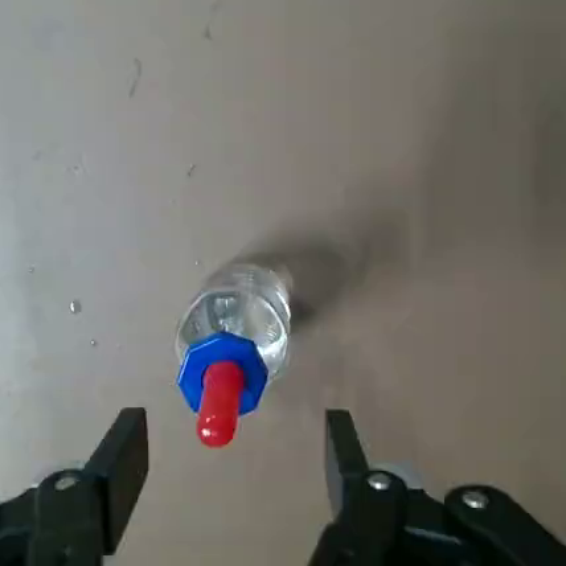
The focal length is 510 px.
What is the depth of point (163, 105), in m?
0.289
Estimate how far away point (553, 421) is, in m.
0.323
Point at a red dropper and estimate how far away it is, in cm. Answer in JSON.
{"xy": [225, 374], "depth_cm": 19.8}
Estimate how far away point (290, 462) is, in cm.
33.2
